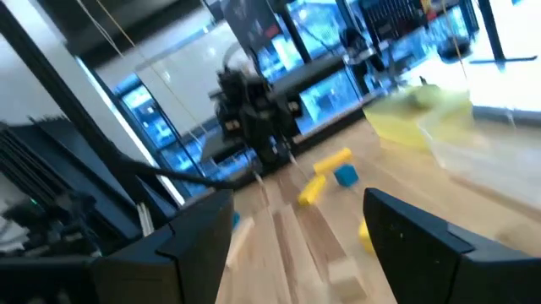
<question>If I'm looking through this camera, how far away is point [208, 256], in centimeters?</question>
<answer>7.8 cm</answer>
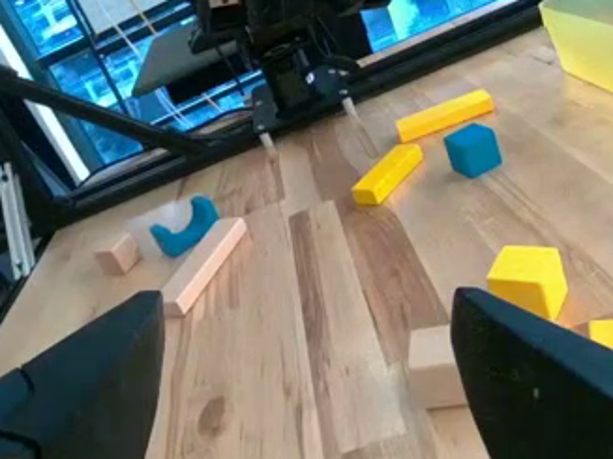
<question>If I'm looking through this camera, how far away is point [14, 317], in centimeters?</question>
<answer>60.0 cm</answer>
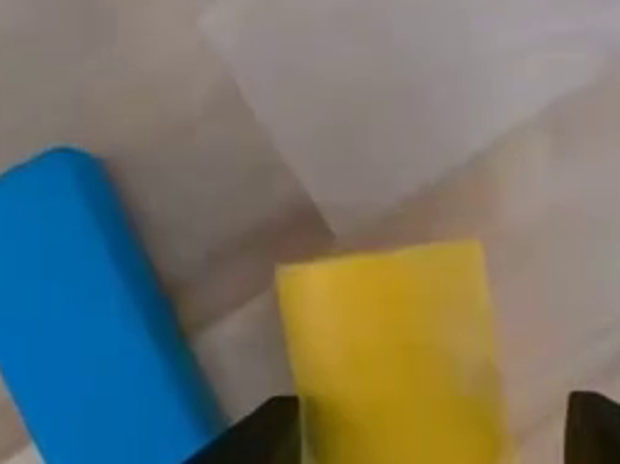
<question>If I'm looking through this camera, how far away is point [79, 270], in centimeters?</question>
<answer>11.6 cm</answer>
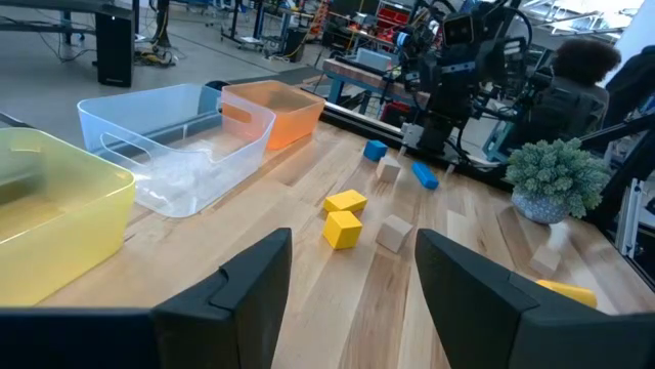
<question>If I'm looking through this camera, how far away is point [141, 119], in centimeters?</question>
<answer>40.8 cm</answer>
